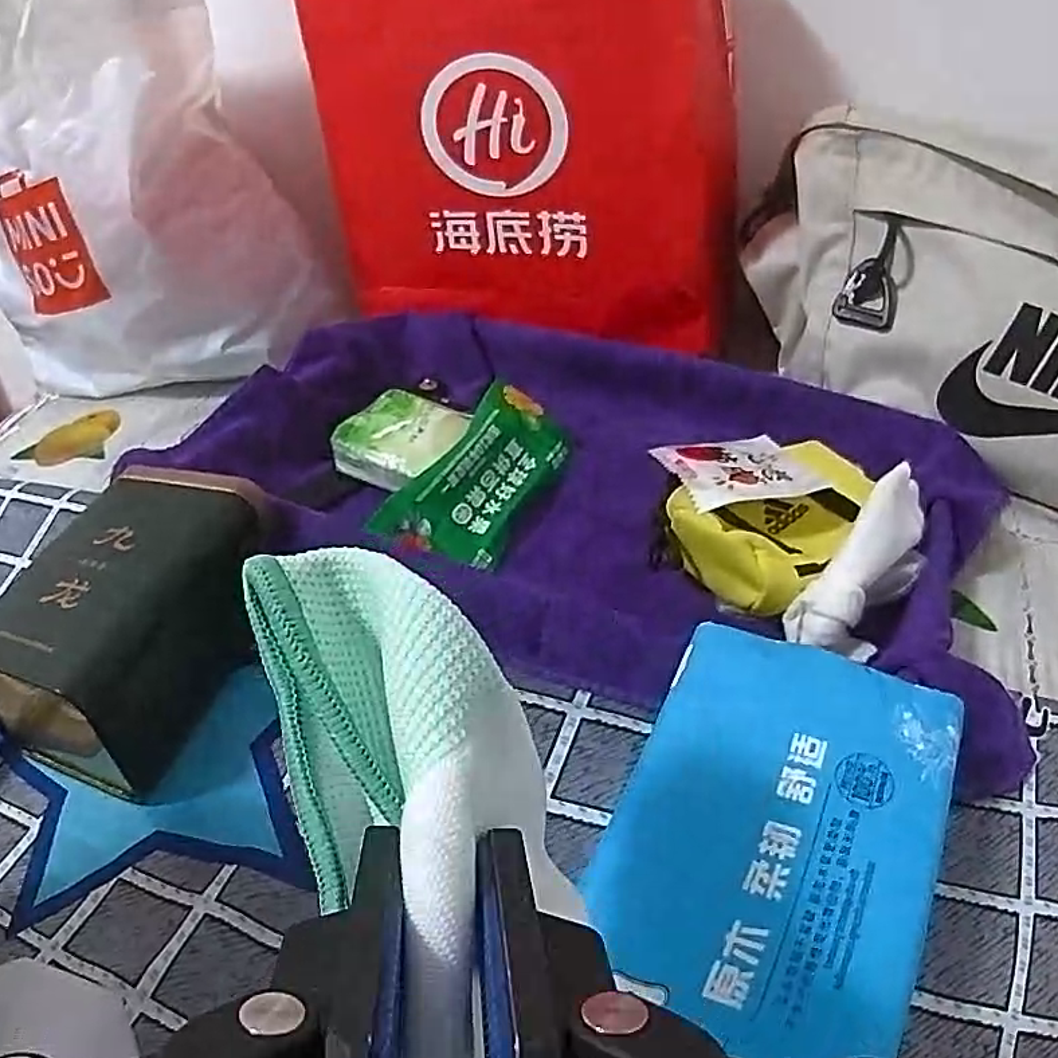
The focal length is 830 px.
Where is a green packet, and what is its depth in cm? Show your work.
Pixel: (471, 494)
Edge pixels: (439, 458), (514, 525)
Apparent size = sqrt((514 - 439)**2 + (525 - 458)**2) = 101 px
Actual size ~ 4.4 cm
Depth = focal length * actual size / apparent size = 830 * 4.4 / 101 = 36.2 cm
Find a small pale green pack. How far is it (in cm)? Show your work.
Pixel: (396, 434)
Edge pixels: (344, 474), (442, 404)
Apparent size = sqrt((442 - 344)**2 + (474 - 404)**2) = 120 px
Actual size ~ 5.9 cm
Depth = focal length * actual size / apparent size = 830 * 5.9 / 120 = 40.8 cm
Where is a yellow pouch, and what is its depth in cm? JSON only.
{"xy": [761, 518], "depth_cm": 30.7}
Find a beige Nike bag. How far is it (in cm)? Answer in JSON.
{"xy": [1042, 333], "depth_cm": 30.3}
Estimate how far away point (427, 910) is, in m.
0.104
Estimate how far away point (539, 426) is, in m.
0.390
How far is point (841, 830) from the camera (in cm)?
18.1
